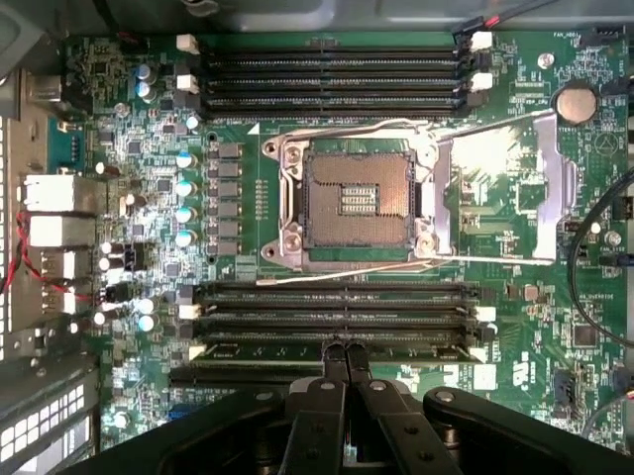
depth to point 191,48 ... 19.5 centimeters.
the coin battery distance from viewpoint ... 20.0 centimeters.
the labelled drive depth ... Not visible.
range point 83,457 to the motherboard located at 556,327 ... 26.0 centimeters.
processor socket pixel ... 356,198
